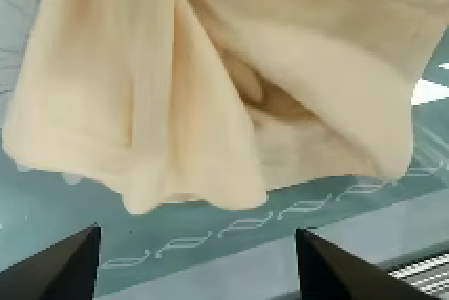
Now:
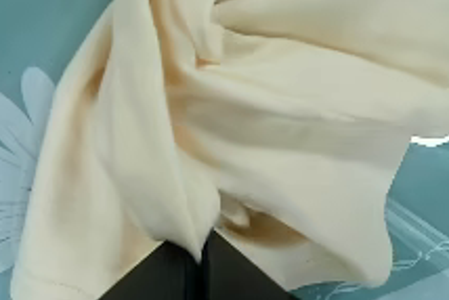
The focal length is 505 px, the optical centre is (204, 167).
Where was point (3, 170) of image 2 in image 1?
[4, 13]
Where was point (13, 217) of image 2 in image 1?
[16, 68]
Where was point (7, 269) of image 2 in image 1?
[8, 126]
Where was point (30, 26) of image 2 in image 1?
out of view
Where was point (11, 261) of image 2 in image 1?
[12, 117]
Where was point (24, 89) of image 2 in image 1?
out of view
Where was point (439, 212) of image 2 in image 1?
out of view
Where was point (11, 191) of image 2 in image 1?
[13, 38]
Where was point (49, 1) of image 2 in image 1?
out of view
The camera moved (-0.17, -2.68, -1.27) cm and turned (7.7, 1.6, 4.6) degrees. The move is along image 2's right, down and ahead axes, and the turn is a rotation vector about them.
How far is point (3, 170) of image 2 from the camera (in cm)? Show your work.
Same point in image 1: (4, 13)
Lens distortion: small
Corrected for the turn = (4, 13) rotated by (-7.7, -1.6, -4.6) degrees = (-15, 100)
Disparity in y = 100 - 170 = -70 px
Pixels from centre = 100 - 167 = -67 px
Depth = (focal length * move down - pixels from centre * move ahead) / disparity = (505 * (-2.68) - (-67) * (-1.27)) / (-70) = (-1353.4 - 85.09) / (-70) = -1438.49 / (-70) = 20.5 cm
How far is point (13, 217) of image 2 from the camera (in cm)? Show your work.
Same point in image 1: (16, 68)
Lens distortion: small
Corrected for the turn = (16, 68) rotated by (-7.7, -1.6, -4.6) degrees = (-2, 152)
Disparity in y = 152 - 217 = -65 px
Pixels from centre = 152 - 167 = -15 px
Depth = (focal length * move down - pixels from centre * move ahead) / disparity = (505 * (-2.68) - (-15) * (-1.27)) / (-65) = (-1353.4 - 19.05) / (-65) = -1372.45 / (-65) = 21.1 cm
